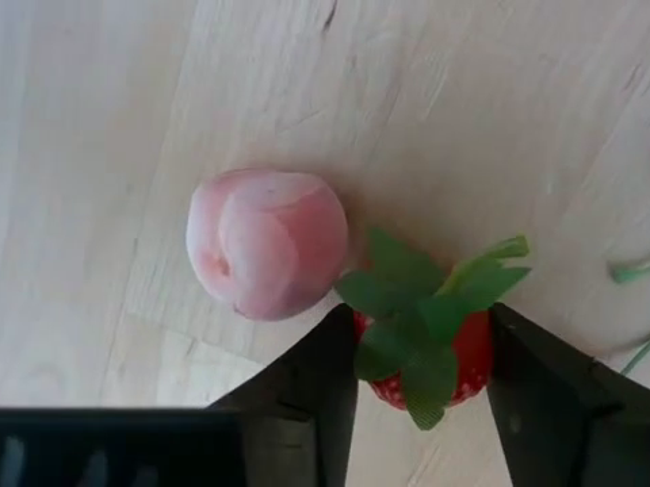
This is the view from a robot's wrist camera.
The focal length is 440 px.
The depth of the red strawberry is 91 millimetres.
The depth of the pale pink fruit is 83 millimetres.
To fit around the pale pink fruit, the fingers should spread 33 millimetres.
